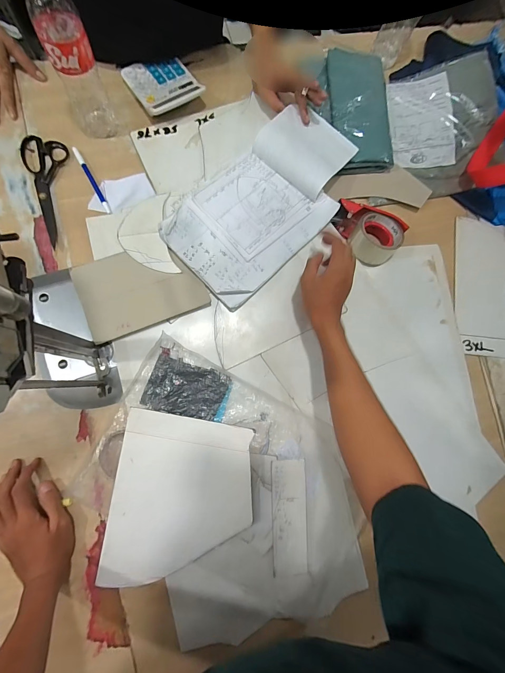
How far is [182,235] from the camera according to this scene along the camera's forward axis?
542 mm

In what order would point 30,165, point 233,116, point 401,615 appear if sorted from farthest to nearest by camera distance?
point 233,116
point 30,165
point 401,615

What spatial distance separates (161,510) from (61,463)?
0.604ft

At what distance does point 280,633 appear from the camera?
1.612 feet

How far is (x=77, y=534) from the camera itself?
485mm

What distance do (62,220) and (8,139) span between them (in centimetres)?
18.5

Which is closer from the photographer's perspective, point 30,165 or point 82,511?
point 82,511

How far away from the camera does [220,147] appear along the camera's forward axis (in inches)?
23.42

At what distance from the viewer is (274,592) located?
0.50 m

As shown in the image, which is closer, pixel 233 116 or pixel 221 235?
pixel 221 235

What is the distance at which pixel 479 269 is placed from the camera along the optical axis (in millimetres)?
653

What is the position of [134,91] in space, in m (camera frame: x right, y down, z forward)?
(-0.233, -0.483, 0.583)

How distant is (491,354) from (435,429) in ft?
0.66

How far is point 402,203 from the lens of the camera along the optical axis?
2.113 ft

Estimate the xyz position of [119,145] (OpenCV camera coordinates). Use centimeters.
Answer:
(-25.8, -37.3, 57.5)

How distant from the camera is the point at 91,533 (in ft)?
1.60

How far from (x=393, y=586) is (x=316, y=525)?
0.941ft

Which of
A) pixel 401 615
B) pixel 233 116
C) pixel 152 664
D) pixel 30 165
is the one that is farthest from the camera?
pixel 233 116

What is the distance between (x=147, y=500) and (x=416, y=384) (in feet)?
1.77

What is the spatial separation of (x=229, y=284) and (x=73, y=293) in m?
0.28

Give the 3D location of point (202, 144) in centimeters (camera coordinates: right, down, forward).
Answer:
(-10.0, -38.7, 59.5)

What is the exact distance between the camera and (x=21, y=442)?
49.4 centimetres

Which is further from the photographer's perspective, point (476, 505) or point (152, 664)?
point (476, 505)
